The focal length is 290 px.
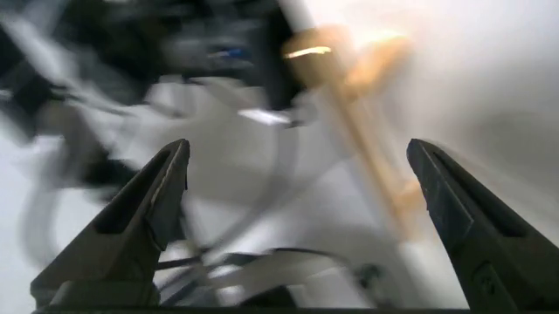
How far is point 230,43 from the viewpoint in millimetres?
209

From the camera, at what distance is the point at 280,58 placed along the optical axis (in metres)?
0.207

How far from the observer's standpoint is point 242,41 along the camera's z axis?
20.2 cm
